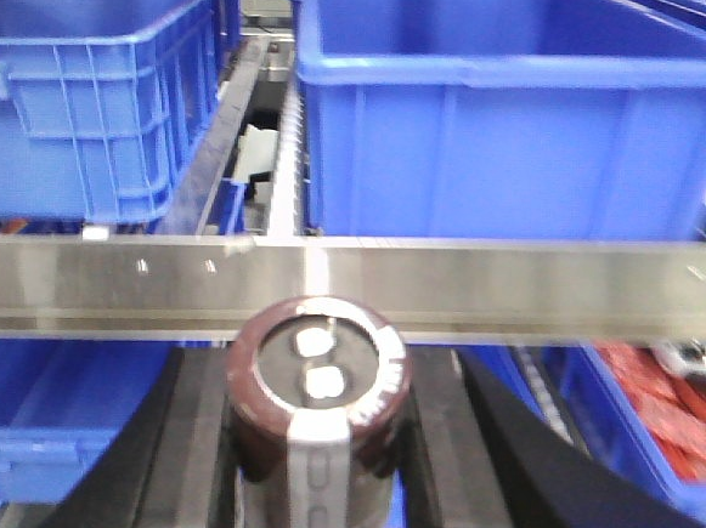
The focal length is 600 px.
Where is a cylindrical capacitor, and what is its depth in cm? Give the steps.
Location: (318, 365)
Opposite edges: (233, 417), (399, 417)
Apparent size = 399 - 233 = 166 px
Real size ~ 2.5 cm
Depth = focal length * real size / apparent size = 600 * 2.5 / 166 = 9.0 cm
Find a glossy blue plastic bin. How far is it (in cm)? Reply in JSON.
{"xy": [496, 107], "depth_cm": 45.3}
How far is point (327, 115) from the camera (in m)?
0.46
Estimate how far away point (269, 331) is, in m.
0.10
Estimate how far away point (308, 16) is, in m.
0.56
